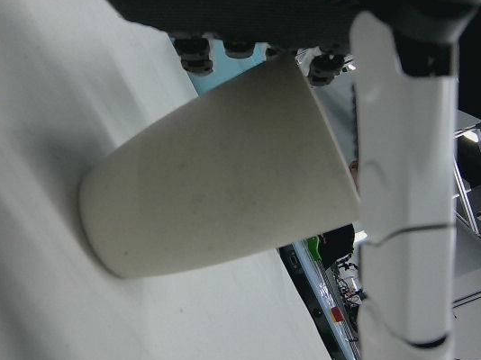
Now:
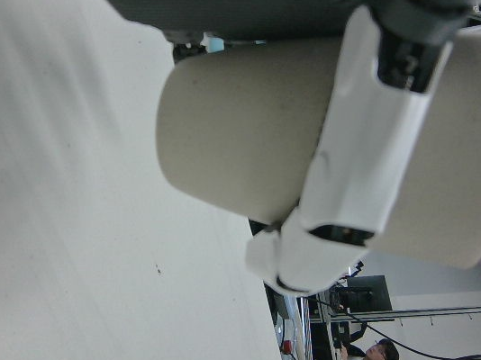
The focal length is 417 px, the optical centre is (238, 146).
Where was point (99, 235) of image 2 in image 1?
out of view
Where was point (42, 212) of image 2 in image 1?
out of view
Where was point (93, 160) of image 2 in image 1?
[198, 312]
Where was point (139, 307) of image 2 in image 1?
out of view
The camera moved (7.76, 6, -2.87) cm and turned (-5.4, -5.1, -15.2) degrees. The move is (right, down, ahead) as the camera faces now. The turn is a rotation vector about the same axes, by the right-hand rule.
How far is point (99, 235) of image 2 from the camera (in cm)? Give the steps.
Match in image 1: out of view, so can't triangulate
Depth by eye: about 28.7 cm
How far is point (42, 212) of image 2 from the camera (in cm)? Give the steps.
Match in image 1: out of view, so can't triangulate
Depth by eye: about 23.7 cm
